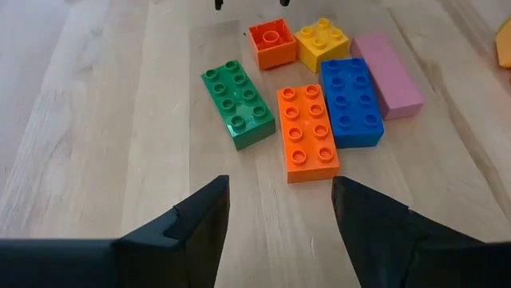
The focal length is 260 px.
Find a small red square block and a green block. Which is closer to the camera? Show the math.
Small red square block: pixel (272, 39), depth ≈ 21.3 cm
Green block: pixel (249, 120), depth ≈ 17.5 cm
Comparison: 17.5 < 21.3
Closer to the camera: green block
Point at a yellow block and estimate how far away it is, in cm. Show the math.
Location: (323, 42)
Opposite edges: (298, 56), (342, 32)
Size in pixels = √((342 - 298)² + (56 - 32)²) = 50 px
Actual size ≈ 3.8 cm
Depth = focal length × actual size / size in pixels = 260 × 3.8 / 50 = 19.8 cm
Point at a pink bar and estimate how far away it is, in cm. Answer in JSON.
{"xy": [400, 97], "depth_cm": 17.7}
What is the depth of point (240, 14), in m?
0.26
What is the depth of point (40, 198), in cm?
18.4
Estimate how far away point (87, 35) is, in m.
0.27
